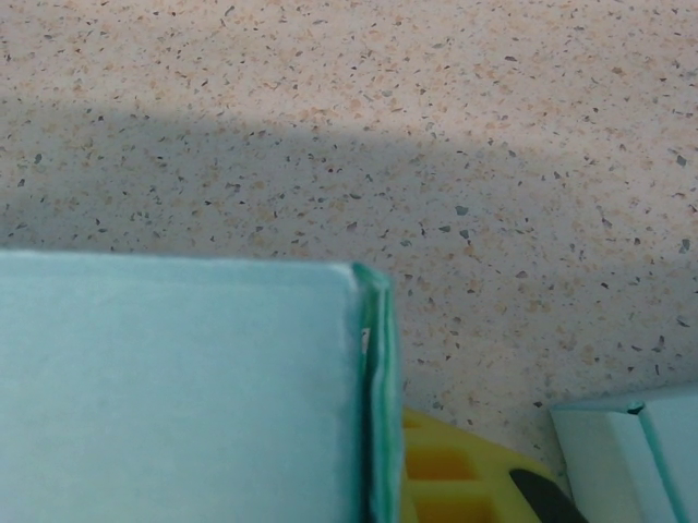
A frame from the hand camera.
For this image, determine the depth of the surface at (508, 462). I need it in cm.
Close to 6.4cm.
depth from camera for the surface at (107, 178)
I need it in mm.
167mm, roughly.
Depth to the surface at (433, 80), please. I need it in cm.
Somewhere near 16.7cm.
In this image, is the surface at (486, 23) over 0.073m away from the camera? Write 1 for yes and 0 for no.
1
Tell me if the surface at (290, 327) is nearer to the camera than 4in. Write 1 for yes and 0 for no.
1
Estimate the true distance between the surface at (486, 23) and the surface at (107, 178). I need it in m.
Roughly 0.165m in a straight line.
